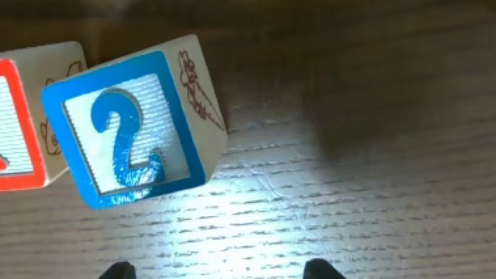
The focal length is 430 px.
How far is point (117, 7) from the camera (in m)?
0.110
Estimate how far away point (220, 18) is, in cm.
10.6
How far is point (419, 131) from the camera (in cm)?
10.6
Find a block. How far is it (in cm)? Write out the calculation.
Pixel: (132, 111)
Opposite edges: (117, 60), (161, 193)
Span in pixels = sqrt((161 - 117)**2 + (193 - 60)**2) = 140 px
True span ~ 2.9 cm
Distance from the camera = focal length * true span / span in pixels = 430 * 2.9 / 140 = 8.9 cm
